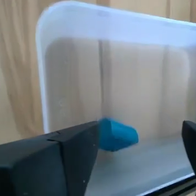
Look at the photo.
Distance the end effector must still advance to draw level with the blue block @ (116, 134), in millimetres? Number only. 49
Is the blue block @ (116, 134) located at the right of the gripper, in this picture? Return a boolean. false
